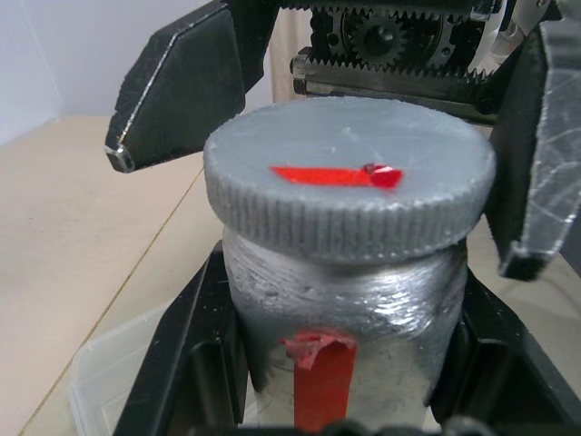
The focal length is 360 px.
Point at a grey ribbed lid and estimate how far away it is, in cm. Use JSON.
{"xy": [289, 133], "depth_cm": 6.3}
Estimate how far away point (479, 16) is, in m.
0.089
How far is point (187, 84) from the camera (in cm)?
7.3
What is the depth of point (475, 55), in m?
0.096
